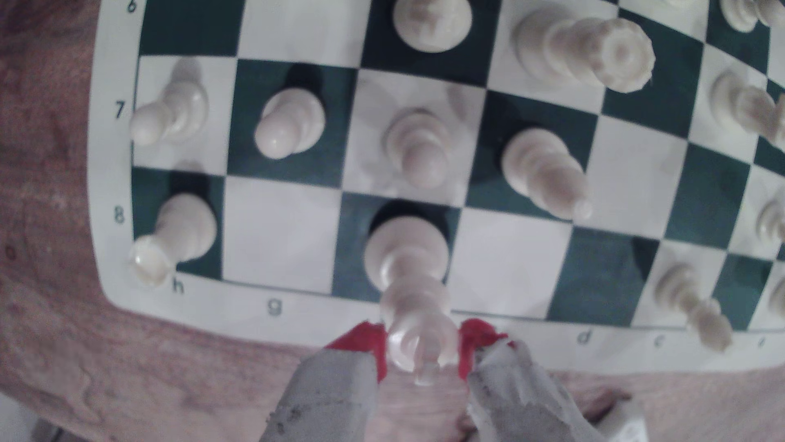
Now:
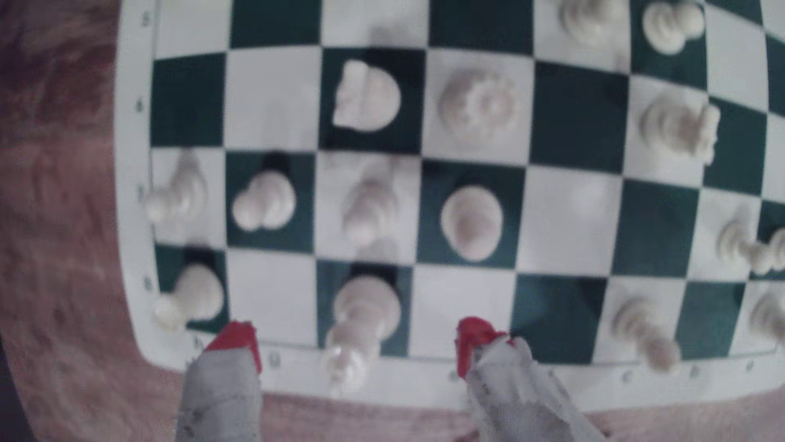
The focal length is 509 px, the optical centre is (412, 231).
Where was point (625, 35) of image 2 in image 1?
[705, 4]
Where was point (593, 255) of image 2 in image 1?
[649, 217]
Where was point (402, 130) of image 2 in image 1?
[467, 56]
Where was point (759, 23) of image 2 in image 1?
out of view
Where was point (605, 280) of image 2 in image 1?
[657, 243]
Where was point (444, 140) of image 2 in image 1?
[514, 74]
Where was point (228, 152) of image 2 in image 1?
[242, 64]
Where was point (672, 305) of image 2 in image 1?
[711, 275]
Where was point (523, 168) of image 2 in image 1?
[595, 118]
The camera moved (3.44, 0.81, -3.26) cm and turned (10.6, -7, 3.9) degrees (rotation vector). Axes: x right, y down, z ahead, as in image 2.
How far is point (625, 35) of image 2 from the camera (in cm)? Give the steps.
Same point in image 1: (705, 4)
Lens distortion: too large to triangulate
Depth by eye ~ 16.0 cm
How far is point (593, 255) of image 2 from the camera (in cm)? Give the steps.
Same point in image 1: (649, 217)
Lens distortion: too large to triangulate
Depth by eye ~ 18.0 cm
